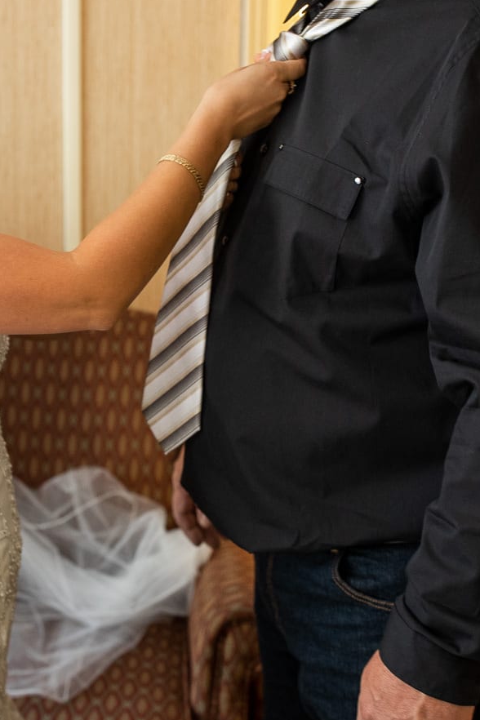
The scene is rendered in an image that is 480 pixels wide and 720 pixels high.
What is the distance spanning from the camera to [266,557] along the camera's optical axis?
65.3 inches

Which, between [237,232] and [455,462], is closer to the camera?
[455,462]

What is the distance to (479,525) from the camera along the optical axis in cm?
123

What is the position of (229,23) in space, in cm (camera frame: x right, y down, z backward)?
(-2, -87, -273)

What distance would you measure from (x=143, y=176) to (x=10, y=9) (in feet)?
1.76

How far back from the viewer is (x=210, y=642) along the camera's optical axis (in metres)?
2.07

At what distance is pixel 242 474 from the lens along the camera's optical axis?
4.95ft

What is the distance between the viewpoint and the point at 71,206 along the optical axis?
274cm

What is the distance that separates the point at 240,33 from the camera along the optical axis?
2.74 metres

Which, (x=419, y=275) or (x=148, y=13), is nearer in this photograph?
(x=419, y=275)

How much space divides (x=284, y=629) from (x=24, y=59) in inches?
65.0

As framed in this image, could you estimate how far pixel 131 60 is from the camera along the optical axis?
8.87ft

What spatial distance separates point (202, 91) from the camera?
273 cm

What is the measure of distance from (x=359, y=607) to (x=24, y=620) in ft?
3.51

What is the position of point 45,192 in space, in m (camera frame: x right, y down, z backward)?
(-0.50, -0.43, -2.74)

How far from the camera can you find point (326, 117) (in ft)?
4.58

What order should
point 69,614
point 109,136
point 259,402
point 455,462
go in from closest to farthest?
point 455,462 < point 259,402 < point 69,614 < point 109,136

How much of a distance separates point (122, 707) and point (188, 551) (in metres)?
0.41

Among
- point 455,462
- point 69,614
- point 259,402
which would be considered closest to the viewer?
point 455,462

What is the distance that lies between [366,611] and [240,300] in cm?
45

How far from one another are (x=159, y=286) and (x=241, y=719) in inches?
47.7

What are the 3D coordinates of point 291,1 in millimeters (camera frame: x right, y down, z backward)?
(133, -906, -2673)
